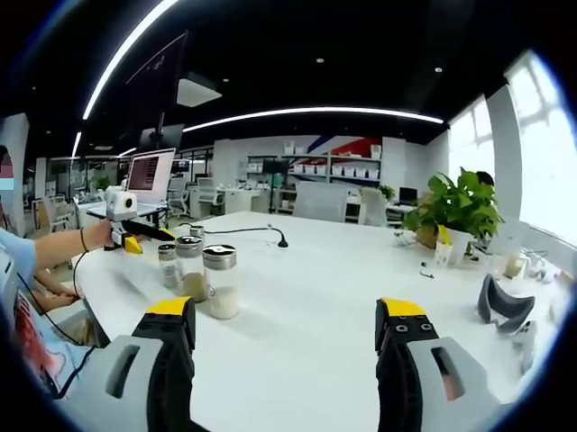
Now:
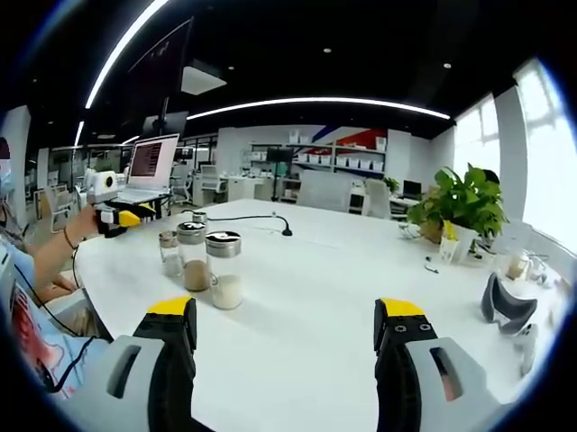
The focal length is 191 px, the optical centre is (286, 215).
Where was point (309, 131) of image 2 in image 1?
[304, 142]
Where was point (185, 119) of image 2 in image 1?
[181, 131]
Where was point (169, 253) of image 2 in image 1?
[167, 265]
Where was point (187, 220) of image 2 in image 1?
[184, 233]
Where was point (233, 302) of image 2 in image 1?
[231, 312]
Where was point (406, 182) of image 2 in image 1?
[402, 189]
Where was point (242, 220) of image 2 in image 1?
[239, 233]
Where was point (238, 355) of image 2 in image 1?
[236, 361]
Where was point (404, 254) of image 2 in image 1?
[399, 261]
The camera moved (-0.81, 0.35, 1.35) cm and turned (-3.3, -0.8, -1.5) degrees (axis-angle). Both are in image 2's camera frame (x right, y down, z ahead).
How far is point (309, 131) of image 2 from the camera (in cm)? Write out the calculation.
Match in image 1: (304, 142)
Lens distortion: too large to triangulate
Depth ≈ 505.9 cm
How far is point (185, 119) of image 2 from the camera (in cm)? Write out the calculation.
Match in image 1: (181, 131)
Lens distortion: too large to triangulate
Depth ≈ 166.2 cm
